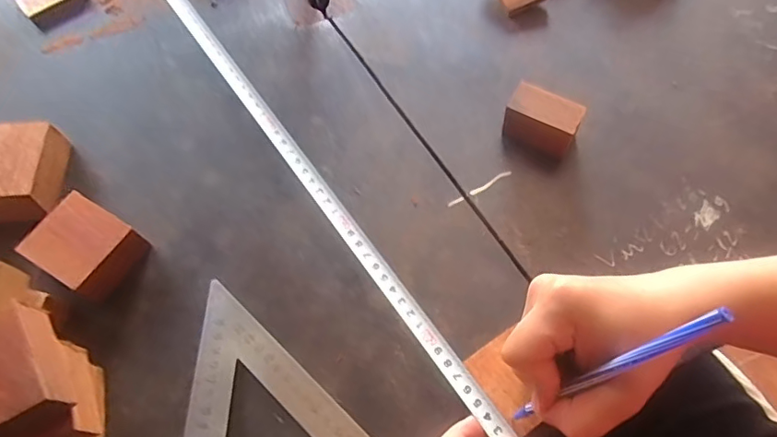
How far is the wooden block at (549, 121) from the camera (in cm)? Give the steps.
Endpoints: (505, 107), (576, 136)
Physical size ≈ 6.0 cm
Apparent size = √((576 - 505)² + (136 - 107)²) = 77 px
Focal length ≈ 530 px
Depth = focal length × physical size / apparent size = 530 × 6.0 / 77 = 41.3 cm
